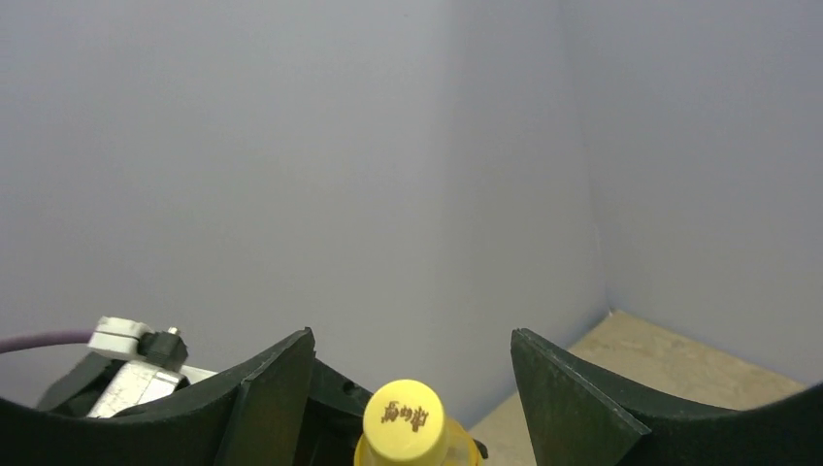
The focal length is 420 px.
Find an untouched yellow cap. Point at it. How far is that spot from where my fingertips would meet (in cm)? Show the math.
Where the fingertips would meet: pixel (412, 341), depth ≈ 14.6 cm
Untouched yellow cap: pixel (404, 416), depth ≈ 15.1 cm
Forward = object depth - fingertip depth = 15.1 - 14.6 = 0.5 cm
Right of the fingertips ≈ -0.3 cm
Down from the fingertips ≈ 2.9 cm
Straight-line distance = sqrt(forward^2 + right^2 + down^2) = sqrt(0.5^2 + (-0.3)^2 + 2.9^2) = 3.0 cm
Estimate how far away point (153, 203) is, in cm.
50.3
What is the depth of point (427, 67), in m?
0.630
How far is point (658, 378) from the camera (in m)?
0.763
